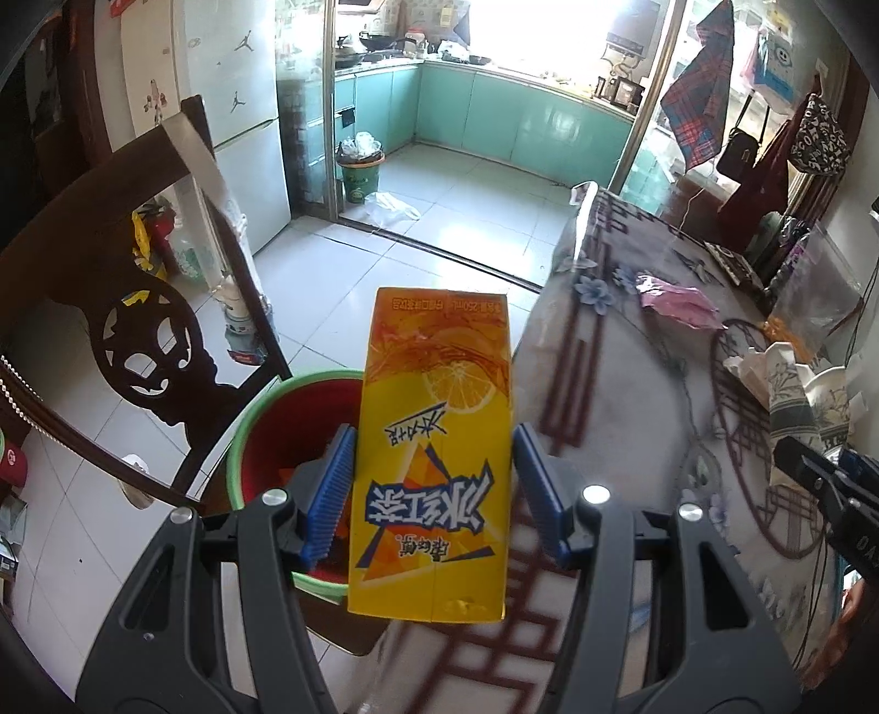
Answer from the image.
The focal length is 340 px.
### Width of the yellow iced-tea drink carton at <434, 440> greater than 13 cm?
no

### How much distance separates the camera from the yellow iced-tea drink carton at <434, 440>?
115 mm.

